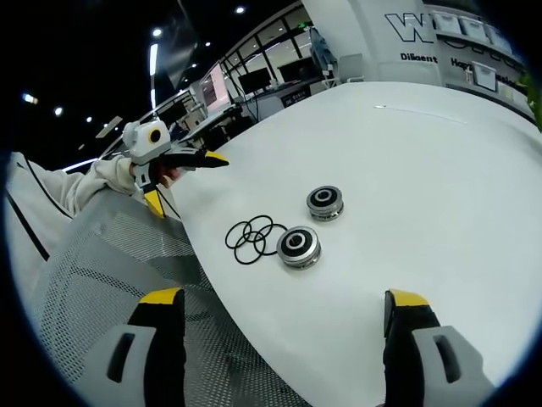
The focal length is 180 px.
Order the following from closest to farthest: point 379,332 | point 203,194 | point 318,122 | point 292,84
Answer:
point 379,332 → point 203,194 → point 318,122 → point 292,84

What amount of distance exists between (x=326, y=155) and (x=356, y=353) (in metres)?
0.290

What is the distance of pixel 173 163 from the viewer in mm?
288

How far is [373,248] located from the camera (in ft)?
0.490

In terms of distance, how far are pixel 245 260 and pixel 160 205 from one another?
14.0 centimetres

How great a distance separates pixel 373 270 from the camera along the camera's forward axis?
0.444ft

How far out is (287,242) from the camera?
0.170 m

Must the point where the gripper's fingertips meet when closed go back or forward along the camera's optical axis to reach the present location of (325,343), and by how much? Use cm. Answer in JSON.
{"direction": "back", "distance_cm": 2.0}

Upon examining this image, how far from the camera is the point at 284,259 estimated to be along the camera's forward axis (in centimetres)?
16.0

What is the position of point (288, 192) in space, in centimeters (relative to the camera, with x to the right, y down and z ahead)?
(1.3, -2.3, 26.2)

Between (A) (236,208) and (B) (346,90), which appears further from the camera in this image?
(B) (346,90)

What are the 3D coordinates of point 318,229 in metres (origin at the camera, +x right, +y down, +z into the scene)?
(0.042, 0.023, 0.194)

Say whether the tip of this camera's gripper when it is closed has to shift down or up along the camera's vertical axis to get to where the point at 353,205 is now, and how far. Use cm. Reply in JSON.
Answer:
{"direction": "up", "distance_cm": 6.5}

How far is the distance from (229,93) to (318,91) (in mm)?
1952

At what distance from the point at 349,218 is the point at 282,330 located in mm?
132

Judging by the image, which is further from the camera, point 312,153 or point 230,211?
point 312,153

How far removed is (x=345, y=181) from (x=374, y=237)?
0.101 meters

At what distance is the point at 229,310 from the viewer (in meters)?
0.156

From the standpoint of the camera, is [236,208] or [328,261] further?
[236,208]

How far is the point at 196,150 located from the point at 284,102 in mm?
2084

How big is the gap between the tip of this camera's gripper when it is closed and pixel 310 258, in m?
0.044

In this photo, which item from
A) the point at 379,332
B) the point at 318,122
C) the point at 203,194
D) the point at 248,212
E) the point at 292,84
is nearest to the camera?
the point at 379,332

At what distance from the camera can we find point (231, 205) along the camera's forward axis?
0.297m

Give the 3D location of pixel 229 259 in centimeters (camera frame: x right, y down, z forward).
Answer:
(-6.1, 6.3, 20.9)

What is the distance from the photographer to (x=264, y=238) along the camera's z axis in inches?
8.28

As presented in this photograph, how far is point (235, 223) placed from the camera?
0.257 m

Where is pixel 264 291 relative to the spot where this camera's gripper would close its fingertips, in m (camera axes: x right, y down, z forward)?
(-0.018, 0.019, 0.036)
